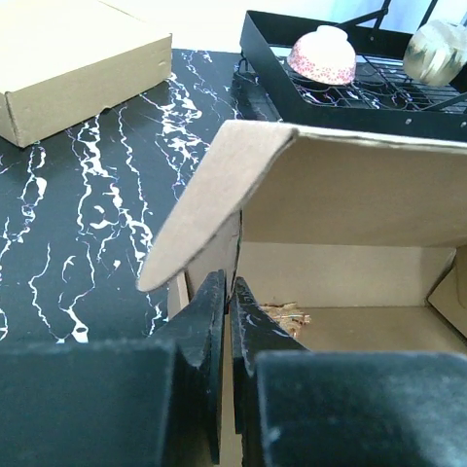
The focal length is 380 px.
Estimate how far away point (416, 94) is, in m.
0.699
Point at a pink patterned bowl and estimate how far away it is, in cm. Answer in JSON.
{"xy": [323, 55], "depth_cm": 57.6}
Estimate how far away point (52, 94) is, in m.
0.395
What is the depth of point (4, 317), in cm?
27.2
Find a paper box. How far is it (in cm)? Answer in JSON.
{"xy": [31, 67], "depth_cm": 39.0}
